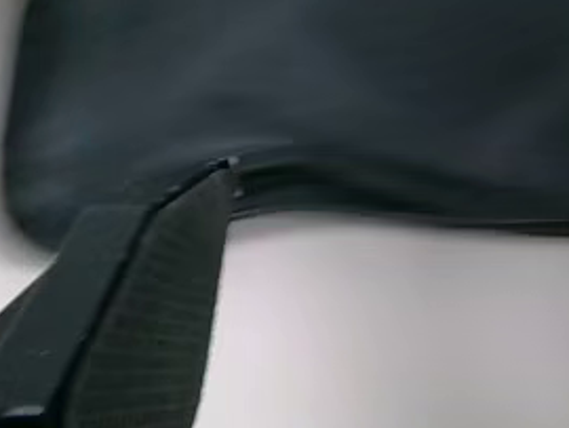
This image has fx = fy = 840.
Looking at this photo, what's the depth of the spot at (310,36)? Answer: Looks like 21.4 centimeters.
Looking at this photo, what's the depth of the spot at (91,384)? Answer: Looks like 6.9 centimeters.
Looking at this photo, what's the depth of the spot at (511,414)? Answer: Looks like 14.5 centimeters.
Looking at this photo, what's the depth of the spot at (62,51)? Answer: Looks like 26.6 centimeters.
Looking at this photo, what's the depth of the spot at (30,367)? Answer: Looks like 6.7 centimeters.
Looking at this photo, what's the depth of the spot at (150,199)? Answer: Looks like 8.6 centimeters.
